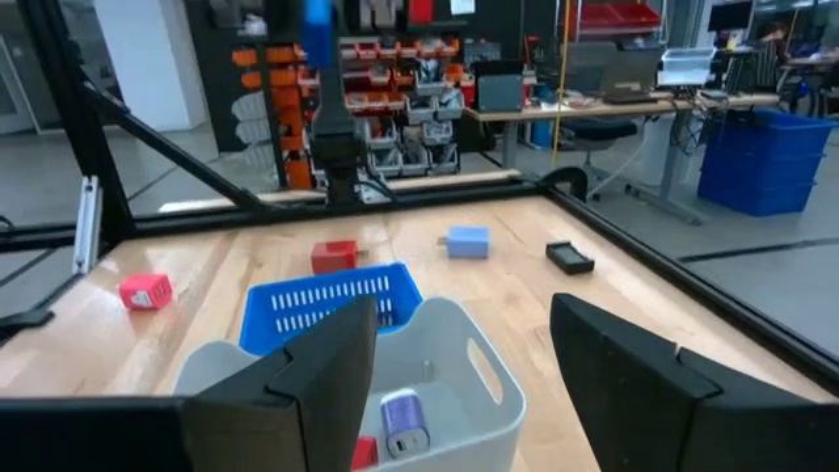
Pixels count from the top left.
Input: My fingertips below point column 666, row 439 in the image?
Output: No.
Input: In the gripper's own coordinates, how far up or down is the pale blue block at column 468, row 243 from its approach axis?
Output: You'd move 14 centimetres down.
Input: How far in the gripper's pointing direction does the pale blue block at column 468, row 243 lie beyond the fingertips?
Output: That'd be 42 centimetres.
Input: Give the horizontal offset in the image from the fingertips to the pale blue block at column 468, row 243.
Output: Best guess: 5 centimetres right.
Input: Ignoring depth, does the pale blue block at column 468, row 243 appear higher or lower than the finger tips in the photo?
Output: In the photo, the pale blue block at column 468, row 243 appears higher than the finger tips.
